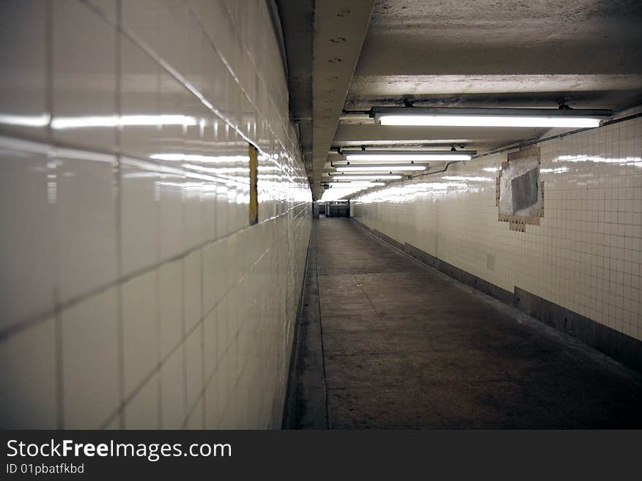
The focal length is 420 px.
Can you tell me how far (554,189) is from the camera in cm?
664

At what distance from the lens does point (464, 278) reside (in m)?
10.4

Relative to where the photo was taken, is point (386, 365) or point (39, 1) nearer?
point (39, 1)

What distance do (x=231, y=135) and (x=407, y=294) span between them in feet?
26.2

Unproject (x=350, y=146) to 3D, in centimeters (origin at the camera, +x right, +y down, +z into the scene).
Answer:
(61, -195, 863)

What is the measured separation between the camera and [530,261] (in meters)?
7.30

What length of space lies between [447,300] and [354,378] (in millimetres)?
4237

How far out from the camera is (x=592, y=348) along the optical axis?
570cm

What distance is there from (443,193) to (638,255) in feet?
24.0

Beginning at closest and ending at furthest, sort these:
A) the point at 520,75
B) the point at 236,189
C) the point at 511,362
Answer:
the point at 236,189 < the point at 520,75 < the point at 511,362

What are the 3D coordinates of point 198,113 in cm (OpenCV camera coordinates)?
(-32, -34, 111)

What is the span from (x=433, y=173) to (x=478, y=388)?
30.7 ft

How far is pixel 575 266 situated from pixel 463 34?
13.8 feet

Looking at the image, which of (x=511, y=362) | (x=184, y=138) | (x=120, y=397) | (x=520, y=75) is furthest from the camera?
(x=511, y=362)

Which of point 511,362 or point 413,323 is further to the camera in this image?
point 413,323

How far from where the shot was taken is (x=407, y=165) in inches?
460

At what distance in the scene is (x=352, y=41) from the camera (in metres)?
2.69

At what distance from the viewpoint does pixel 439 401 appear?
166 inches

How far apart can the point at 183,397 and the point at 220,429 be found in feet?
1.29

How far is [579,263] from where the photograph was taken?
5988mm

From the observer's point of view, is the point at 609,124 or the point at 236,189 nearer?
the point at 236,189

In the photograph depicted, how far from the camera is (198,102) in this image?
1106 millimetres

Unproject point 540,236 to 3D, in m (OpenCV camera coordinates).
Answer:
(3.67, -0.07, 7.00)
